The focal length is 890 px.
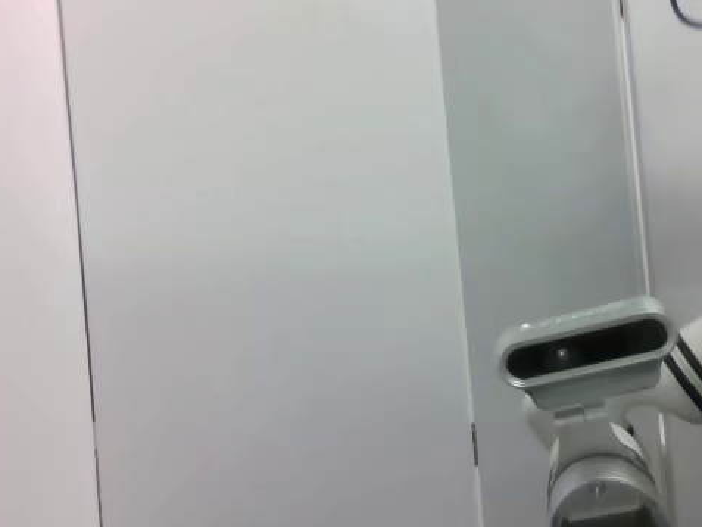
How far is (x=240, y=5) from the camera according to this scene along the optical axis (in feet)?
2.925

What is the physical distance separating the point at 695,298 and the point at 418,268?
0.925 feet

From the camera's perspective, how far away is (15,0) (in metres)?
0.834

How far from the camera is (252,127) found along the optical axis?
894 millimetres

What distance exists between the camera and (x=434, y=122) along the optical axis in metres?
0.874

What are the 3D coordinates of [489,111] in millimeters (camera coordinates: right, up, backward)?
(135, 149, -873)

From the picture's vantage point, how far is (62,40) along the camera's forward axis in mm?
909

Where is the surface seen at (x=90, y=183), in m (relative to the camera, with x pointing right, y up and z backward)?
(-0.262, 0.081, -0.916)

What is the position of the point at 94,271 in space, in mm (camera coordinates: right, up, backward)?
(-259, -8, -918)

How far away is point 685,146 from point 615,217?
0.108 meters

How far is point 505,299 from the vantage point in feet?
2.881

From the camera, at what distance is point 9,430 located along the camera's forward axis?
77.0 cm

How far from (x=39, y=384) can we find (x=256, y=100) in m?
0.337

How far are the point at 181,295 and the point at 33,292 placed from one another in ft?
0.474

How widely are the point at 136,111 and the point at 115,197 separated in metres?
0.090

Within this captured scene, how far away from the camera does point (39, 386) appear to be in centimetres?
82.0

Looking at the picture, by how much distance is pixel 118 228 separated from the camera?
0.914 metres

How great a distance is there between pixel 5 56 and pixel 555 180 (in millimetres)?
520
